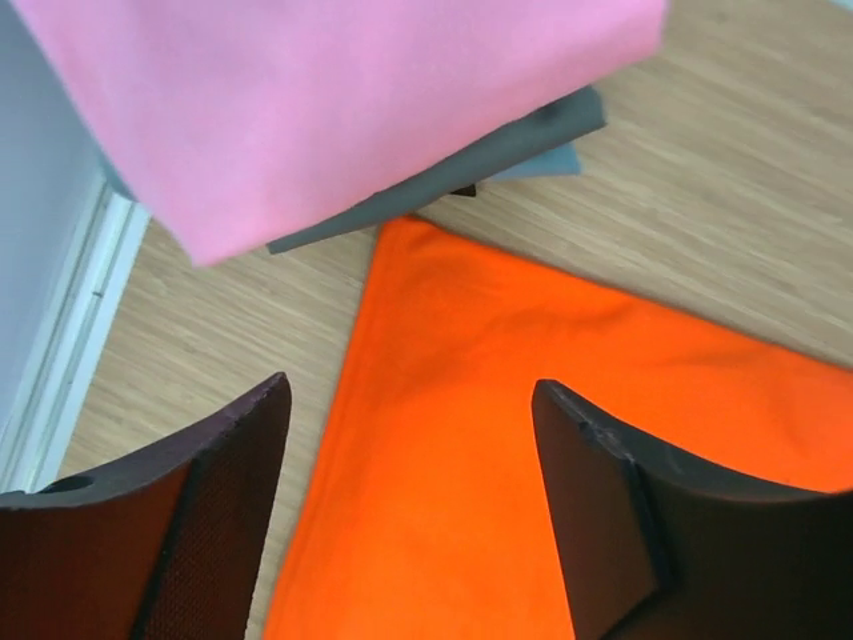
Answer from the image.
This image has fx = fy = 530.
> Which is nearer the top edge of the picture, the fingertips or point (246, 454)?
the fingertips
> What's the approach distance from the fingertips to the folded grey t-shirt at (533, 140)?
about 13.4cm
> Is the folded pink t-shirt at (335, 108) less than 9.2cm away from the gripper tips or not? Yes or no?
no
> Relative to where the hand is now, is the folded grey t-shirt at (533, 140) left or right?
right
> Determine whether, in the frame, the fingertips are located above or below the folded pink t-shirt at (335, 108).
below
